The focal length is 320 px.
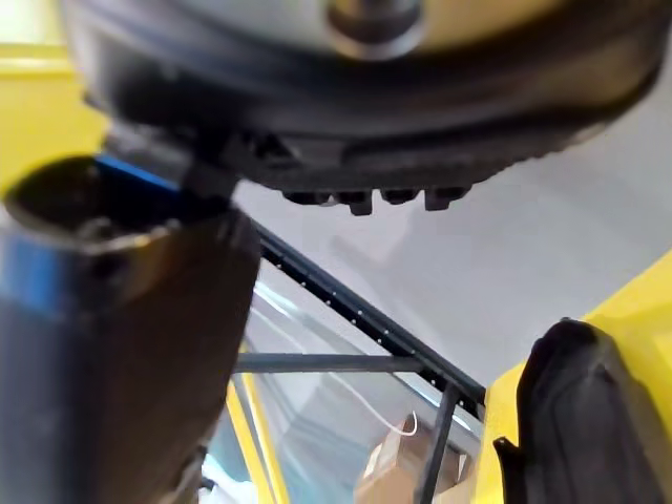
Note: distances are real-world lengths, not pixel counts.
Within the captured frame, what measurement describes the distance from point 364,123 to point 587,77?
0.034m

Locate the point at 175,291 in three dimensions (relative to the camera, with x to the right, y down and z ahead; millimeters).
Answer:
(-26, 5, 49)

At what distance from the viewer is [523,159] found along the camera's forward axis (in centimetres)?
6.2

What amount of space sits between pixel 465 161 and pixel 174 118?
2.06 inches

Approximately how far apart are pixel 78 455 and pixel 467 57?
3.08 inches

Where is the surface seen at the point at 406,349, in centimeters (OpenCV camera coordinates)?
(12.3, 17.8, 61.9)

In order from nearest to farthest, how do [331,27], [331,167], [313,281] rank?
[331,27], [331,167], [313,281]

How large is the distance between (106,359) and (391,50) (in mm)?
57

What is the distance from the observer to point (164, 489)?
0.064 m

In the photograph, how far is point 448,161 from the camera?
0.063m

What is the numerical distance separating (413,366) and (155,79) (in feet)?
2.055

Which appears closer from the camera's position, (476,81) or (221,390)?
(476,81)

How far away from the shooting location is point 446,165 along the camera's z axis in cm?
6.5

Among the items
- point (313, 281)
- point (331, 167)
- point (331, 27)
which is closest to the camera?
point (331, 27)

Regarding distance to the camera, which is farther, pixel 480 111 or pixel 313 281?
pixel 313 281

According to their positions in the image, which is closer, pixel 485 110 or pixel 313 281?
pixel 485 110

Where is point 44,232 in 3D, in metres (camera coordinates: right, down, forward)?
(-0.037, -0.003, 0.038)

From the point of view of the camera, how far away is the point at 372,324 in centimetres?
63.4

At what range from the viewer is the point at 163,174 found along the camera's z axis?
5.2 cm

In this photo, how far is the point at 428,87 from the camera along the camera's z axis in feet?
0.152

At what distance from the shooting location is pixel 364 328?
25.21 inches

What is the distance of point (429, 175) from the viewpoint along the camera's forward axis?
0.070 m

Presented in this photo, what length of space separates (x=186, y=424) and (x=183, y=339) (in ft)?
0.068
